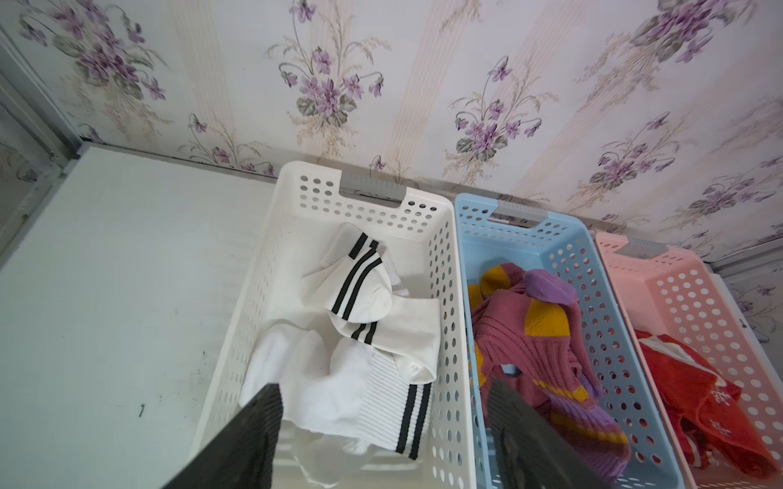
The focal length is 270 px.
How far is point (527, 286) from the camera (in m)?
0.338
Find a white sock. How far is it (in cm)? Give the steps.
Location: (406, 333)
Opposite edges: (339, 332), (438, 343)
Size in the image = √((438 − 339)² + (343 − 332)²) = 100 px
True size ≈ 10.0 cm
Depth = focal length × true size ÷ size in the image = 270 × 10.0 ÷ 100 = 27.0 cm
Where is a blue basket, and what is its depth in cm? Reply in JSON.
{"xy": [534, 238], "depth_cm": 42.4}
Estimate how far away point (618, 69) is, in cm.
30.3
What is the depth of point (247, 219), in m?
0.352
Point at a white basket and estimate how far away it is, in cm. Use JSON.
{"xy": [308, 211], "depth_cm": 36.5}
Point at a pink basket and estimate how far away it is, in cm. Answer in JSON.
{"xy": [673, 301], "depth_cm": 45.5}
